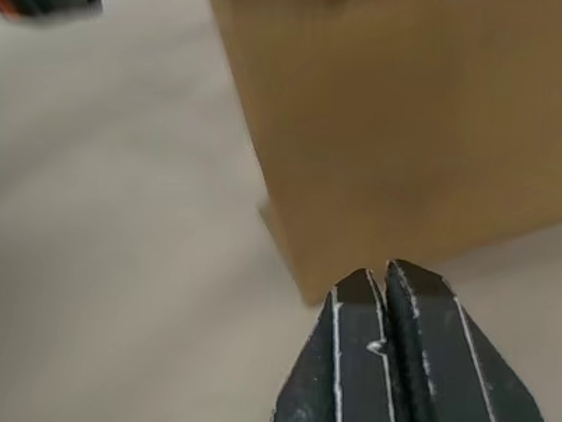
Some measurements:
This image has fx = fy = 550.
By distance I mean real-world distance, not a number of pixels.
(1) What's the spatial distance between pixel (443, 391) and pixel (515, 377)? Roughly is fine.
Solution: 0.01 m
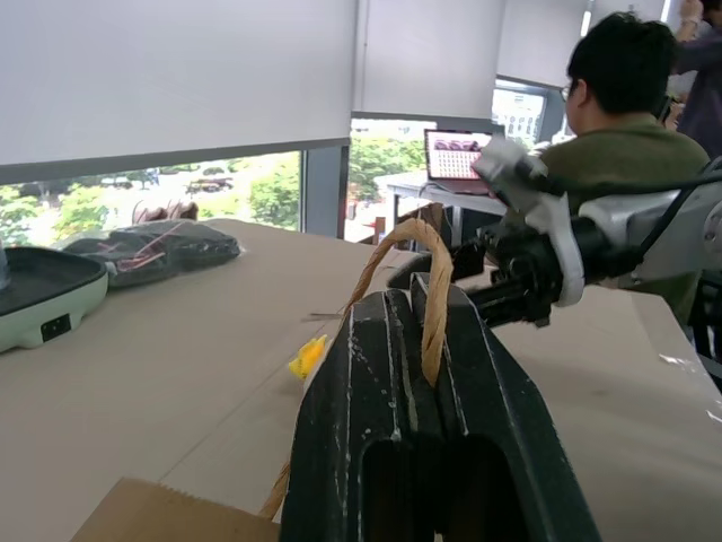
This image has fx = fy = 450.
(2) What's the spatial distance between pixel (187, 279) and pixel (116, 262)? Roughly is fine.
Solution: 0.09 m
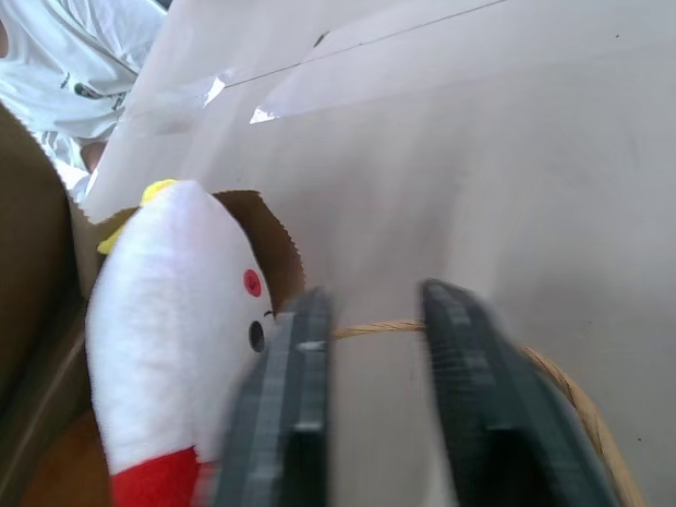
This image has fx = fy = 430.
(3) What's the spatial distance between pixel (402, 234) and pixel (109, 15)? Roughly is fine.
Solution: 0.96 m
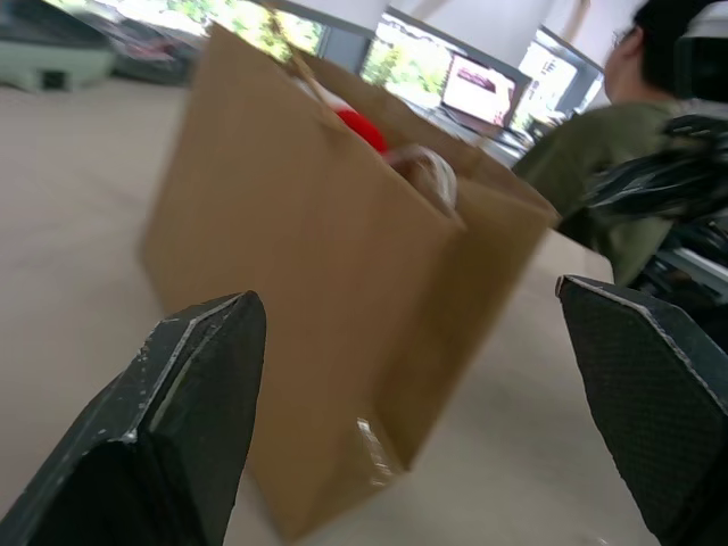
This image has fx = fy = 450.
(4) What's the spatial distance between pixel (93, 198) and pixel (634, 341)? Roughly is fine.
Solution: 0.32 m
